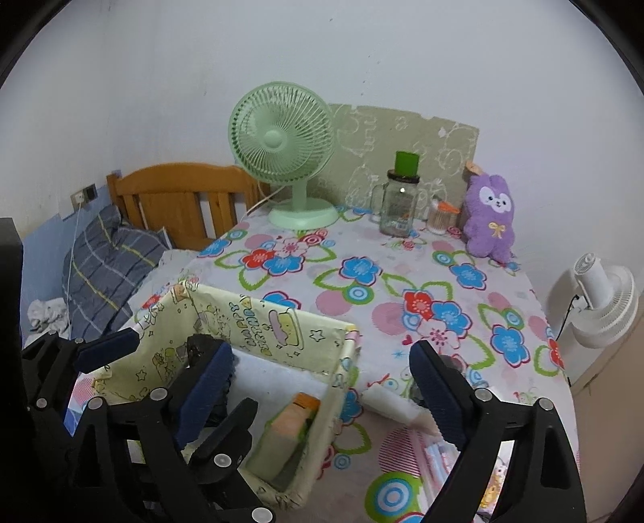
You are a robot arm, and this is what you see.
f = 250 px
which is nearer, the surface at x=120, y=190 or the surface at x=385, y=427 The surface at x=385, y=427.
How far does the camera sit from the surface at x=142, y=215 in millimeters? About 942 millimeters.
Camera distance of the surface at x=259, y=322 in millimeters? About 232 millimeters.
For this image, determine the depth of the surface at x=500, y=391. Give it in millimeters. About 227 millimeters.
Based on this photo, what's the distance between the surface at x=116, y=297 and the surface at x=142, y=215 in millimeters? About 495 millimeters.
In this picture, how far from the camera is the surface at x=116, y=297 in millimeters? About 641 millimeters.
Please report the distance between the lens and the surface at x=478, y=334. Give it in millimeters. About 306 millimeters.
